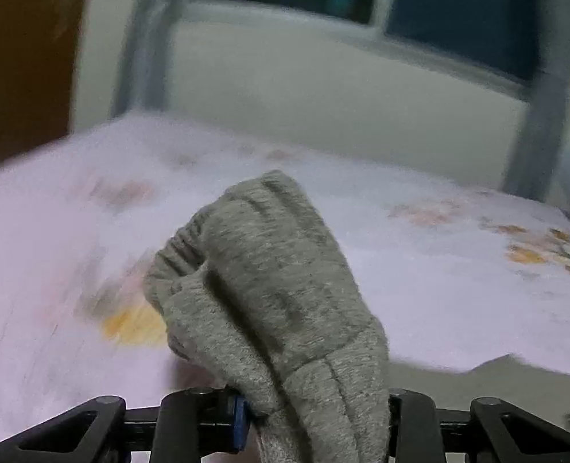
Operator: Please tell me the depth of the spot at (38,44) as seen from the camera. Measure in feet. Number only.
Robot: 4.8
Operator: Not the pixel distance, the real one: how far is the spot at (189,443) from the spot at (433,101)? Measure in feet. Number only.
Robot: 5.8
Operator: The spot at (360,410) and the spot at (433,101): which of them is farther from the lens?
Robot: spot at (433,101)
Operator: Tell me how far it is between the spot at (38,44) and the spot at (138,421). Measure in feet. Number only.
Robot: 6.3
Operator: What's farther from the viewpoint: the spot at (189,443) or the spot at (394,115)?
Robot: spot at (394,115)
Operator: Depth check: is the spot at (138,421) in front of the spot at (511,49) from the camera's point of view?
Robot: yes
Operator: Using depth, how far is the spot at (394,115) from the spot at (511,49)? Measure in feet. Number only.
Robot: 2.2
